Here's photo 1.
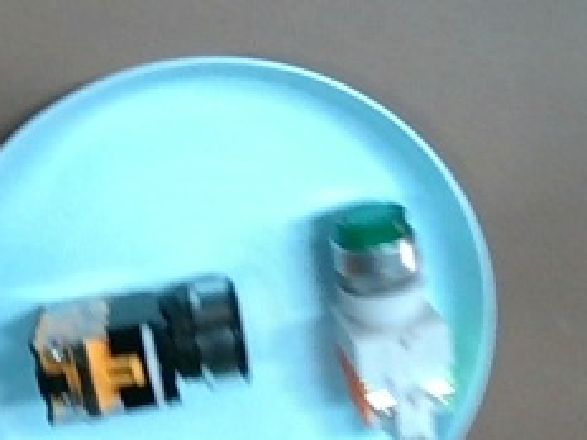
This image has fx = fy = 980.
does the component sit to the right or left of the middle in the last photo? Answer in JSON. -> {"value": "left"}
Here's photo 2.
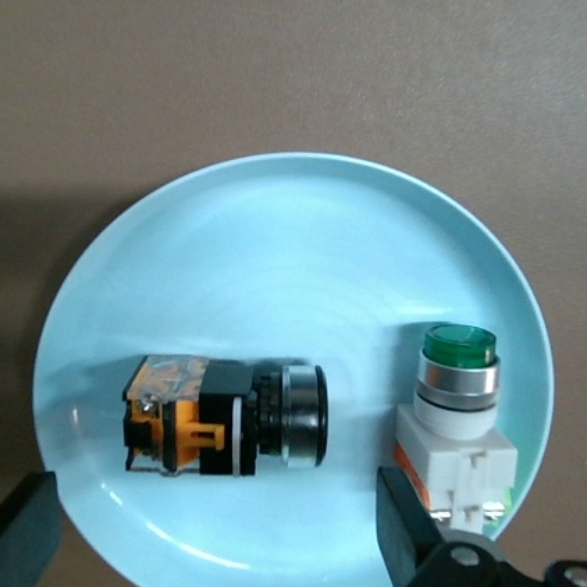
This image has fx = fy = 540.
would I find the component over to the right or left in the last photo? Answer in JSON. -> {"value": "left"}
